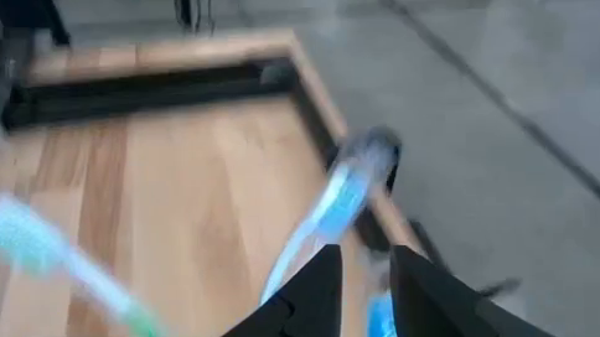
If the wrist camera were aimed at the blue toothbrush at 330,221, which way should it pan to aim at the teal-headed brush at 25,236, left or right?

Left

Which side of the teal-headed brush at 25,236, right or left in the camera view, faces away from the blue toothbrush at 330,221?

Left

